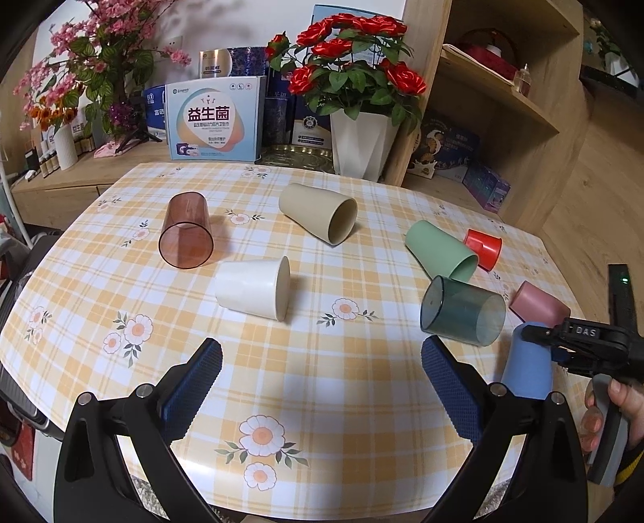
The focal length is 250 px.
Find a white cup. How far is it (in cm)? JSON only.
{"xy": [256, 285], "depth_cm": 21.7}
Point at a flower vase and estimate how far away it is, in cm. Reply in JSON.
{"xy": [361, 142], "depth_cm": 48.7}
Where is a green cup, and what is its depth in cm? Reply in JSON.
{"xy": [441, 255], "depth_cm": 30.0}
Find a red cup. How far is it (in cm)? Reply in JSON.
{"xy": [486, 246], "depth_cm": 35.3}
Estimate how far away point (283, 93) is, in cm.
57.9
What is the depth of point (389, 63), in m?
0.319
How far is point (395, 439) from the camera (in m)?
0.180
